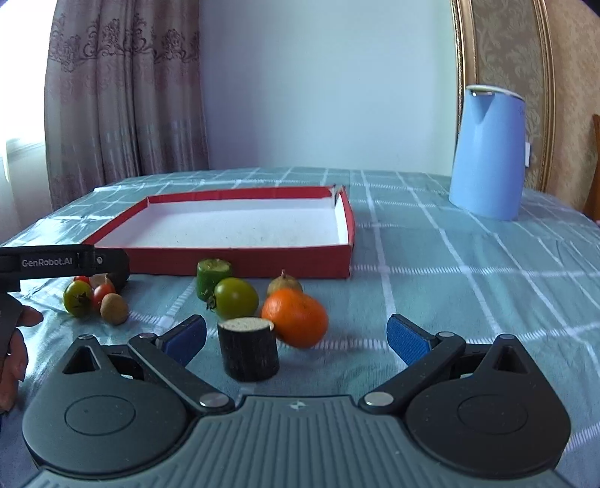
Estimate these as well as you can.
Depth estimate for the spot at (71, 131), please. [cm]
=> 74.1
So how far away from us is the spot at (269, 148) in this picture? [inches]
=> 49.9
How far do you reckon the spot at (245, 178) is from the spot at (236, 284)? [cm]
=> 46.8
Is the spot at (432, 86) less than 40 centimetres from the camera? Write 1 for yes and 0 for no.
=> 0
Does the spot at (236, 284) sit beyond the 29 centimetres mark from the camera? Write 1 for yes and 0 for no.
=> 0
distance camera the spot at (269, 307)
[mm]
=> 172
